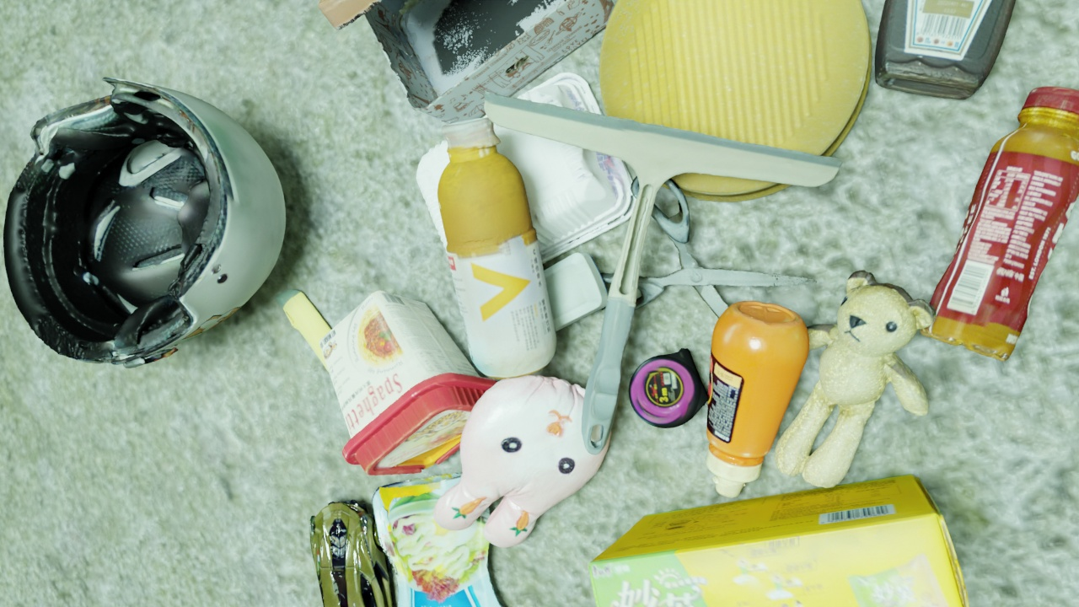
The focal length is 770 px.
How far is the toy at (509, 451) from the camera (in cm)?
61.6
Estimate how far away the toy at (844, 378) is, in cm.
54.3
